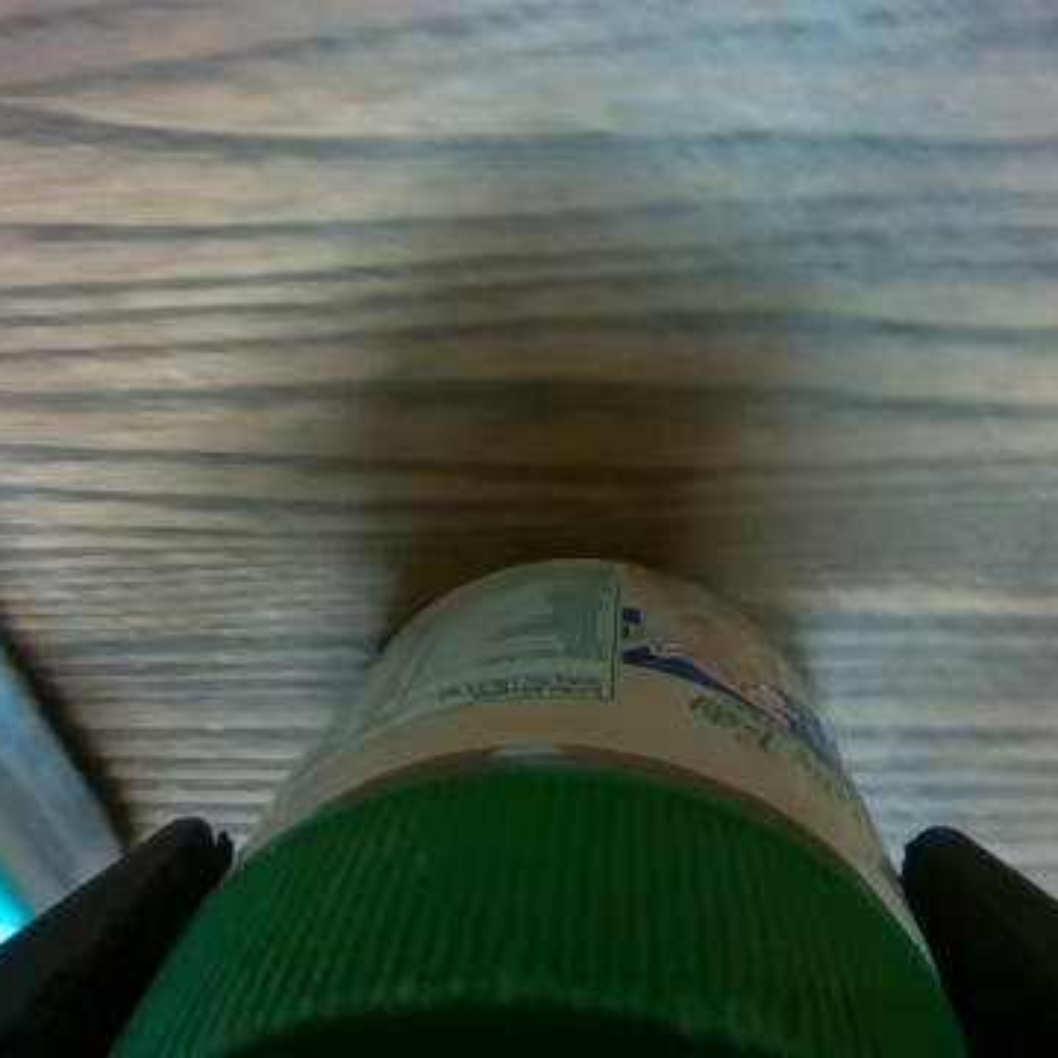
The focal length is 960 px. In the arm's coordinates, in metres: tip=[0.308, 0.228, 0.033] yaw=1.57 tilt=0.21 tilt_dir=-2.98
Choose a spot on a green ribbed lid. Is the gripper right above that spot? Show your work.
Green ribbed lid: at (512, 909)
Spot straight below the gripper: (601, 708)
Error right in the picture ≈ -0.003 m
Error up in the picture ≈ 0.020 m (measured in the arm's xy plane; from this camera angle, the point appears below the landing spot)
Picture right, in the arm's axes = (cos(yaw), sin(yaw)) = (cos(1.57), sin(1.57)) = (0.001, 1.000)
Picture up, in the arm's axes = (-sin(yaw), cos(yaw)) = (-1.000, 0.001)
Move = error right × picture right + error up × picture up = -0.003 × (0.001, 1.000) + 0.020 × (-1.000, 0.001) = (-0.020, -0.003) m
Goal = tip + move = (0.308, 0.228) + (-0.020, -0.003) = (0.288, 0.225) m
Distance to move = √((-0.020)² + (-0.003)²) = 0.02022 m
Lined up (within 0.02 m)? 0.02022 ≥ 0.02, so no
